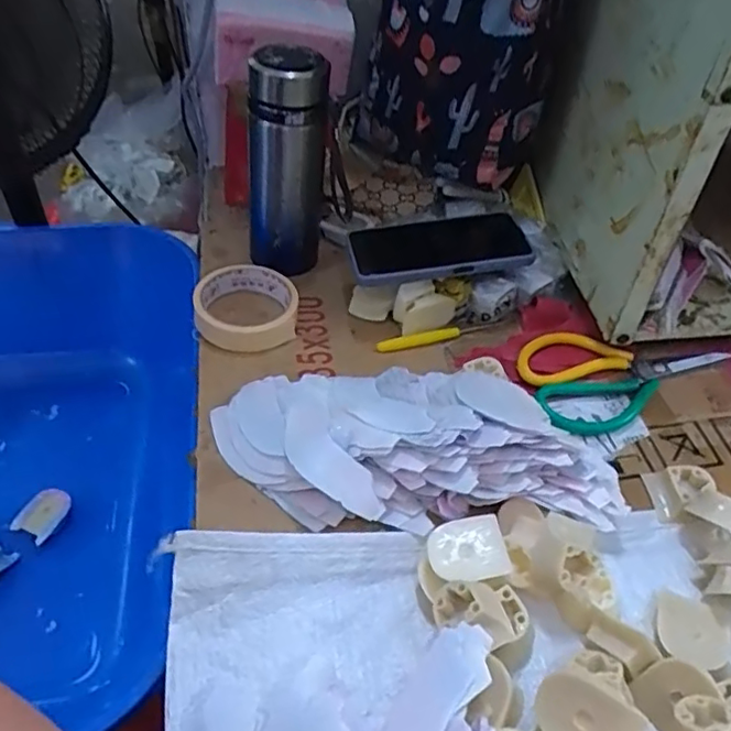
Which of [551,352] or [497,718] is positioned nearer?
[497,718]

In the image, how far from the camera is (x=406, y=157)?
0.63 metres

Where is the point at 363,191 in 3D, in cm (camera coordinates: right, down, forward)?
(-0.2, -18.5, 68.2)

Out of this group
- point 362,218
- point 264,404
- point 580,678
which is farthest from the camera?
point 362,218

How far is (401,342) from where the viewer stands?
58.4cm

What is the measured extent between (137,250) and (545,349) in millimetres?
485

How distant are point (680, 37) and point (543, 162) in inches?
9.58

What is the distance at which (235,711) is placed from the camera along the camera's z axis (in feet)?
1.22

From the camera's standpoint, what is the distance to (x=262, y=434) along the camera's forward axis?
18.87 inches

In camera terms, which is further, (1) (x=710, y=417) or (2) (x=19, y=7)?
(1) (x=710, y=417)

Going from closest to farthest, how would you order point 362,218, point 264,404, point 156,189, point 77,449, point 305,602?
point 305,602, point 264,404, point 362,218, point 77,449, point 156,189

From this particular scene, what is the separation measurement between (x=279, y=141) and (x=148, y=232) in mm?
266

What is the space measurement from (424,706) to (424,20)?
479 mm

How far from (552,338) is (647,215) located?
13.8cm

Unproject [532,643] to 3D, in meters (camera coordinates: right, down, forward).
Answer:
(0.104, 0.173, 0.401)

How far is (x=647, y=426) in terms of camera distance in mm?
527

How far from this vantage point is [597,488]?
0.44 m

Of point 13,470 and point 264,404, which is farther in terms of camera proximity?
point 13,470

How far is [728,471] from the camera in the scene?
0.50 m

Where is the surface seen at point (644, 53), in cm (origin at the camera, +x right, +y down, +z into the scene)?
(20.2, -22.6, 46.6)

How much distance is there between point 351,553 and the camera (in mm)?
433

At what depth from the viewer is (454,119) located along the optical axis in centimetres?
56.2

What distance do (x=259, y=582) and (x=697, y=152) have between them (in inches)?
15.66
